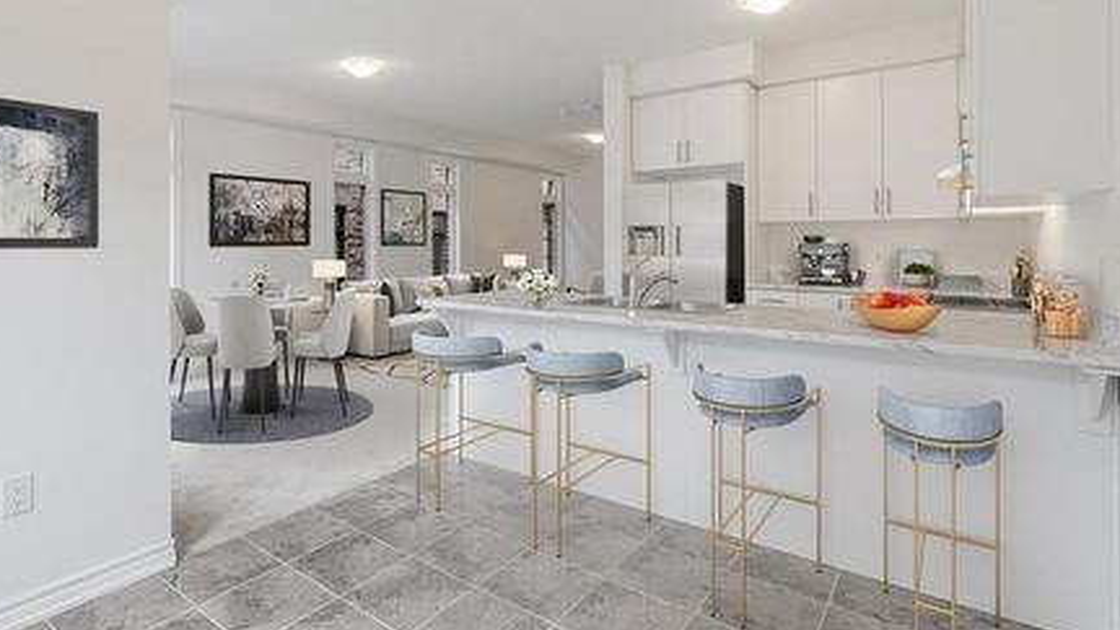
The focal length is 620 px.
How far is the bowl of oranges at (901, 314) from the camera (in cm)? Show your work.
Opposite edges: (852, 305), (940, 312)
True span ≈ 32.2 cm
Apparent span = sqrt((940 - 852)^2 + (312 - 305)^2) = 88 px
Depth = focal length * true span / apparent span = 620 * 32.2 / 88 = 226.9 cm
